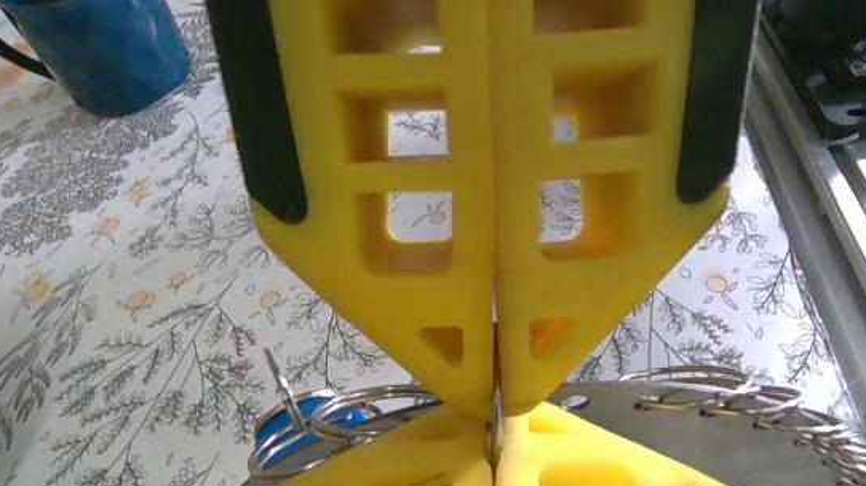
1. Moving sideways at a steady speed, the glazed dark-blue mug would exit the picture quickest by heading which way, left or right?
left
2. Quick one, camera's view: which side of the glazed dark-blue mug is closer to the gripper, left or right?
right
